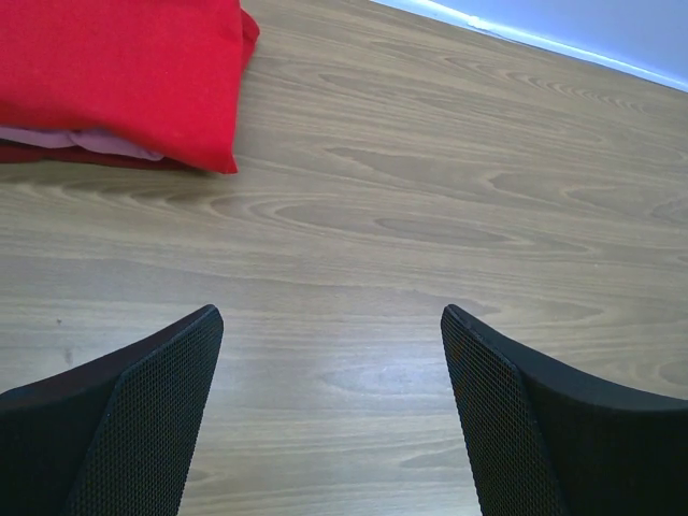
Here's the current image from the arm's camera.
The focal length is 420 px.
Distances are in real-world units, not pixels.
| pixel 202,275–pixel 262,475 distance | 0.159 m |
| pixel 40,364 range from camera | 0.287 m |
| range to pixel 402,143 | 0.451 m |
| pixel 518,326 depth (from camera) | 0.415 m |
| camera range to pixel 202,275 | 0.340 m |
